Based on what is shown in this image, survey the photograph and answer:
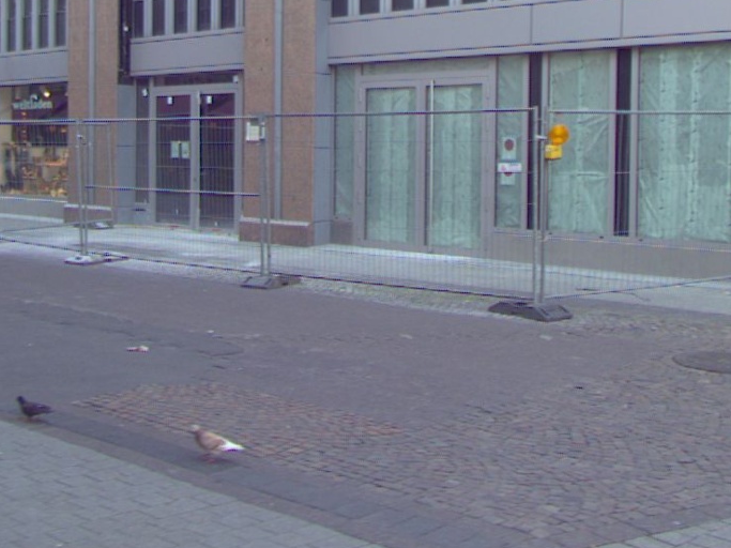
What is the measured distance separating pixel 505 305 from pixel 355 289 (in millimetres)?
1802

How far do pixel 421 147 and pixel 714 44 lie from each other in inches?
179

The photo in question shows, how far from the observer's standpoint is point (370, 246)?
52.6 ft

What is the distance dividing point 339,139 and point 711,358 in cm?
973

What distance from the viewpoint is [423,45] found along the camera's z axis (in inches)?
619

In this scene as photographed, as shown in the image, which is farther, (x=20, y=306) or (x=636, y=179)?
(x=636, y=179)

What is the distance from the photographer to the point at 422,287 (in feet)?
39.6

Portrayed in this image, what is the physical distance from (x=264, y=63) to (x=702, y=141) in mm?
7241

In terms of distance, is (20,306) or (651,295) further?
(651,295)

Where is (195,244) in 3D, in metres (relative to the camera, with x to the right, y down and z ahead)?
(-2.65, -0.44, 16.15)

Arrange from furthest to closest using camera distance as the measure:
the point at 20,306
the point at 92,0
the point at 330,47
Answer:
the point at 92,0 → the point at 330,47 → the point at 20,306

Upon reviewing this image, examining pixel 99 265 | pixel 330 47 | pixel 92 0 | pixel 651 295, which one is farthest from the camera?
pixel 92 0

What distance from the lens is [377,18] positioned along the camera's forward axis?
53.3 ft

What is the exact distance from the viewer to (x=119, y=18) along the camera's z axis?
65.9ft

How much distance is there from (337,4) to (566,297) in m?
7.27

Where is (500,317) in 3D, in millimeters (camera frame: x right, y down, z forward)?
(1246, 374, 10175)

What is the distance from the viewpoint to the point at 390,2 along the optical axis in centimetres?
1626

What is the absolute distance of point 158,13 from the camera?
764 inches

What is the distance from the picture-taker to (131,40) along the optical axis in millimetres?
19974

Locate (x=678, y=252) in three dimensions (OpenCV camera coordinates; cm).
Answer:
(388, -29, 1370)

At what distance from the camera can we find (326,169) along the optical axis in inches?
680

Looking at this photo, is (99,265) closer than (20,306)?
No

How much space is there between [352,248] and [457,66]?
9.84ft
